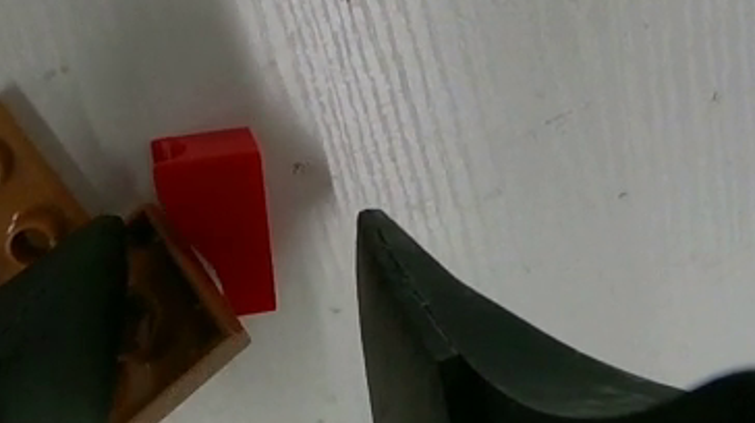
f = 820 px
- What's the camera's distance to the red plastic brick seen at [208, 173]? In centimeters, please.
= 14.4
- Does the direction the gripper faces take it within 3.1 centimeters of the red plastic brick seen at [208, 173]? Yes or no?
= yes
